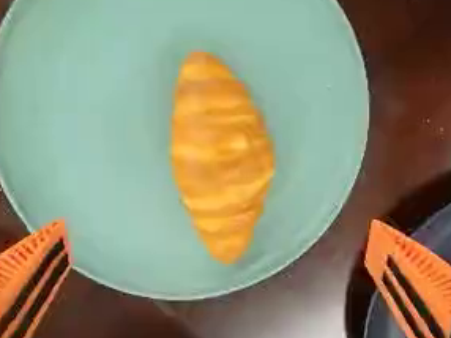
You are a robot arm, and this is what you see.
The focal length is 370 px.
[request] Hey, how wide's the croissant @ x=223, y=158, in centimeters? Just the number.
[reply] 6.6
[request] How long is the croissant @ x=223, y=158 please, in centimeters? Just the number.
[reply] 13.4
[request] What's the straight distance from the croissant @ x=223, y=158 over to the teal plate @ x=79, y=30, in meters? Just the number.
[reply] 0.125
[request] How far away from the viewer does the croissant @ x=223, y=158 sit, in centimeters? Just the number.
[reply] 23.0
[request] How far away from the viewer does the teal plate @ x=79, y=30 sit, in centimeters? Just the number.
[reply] 24.2
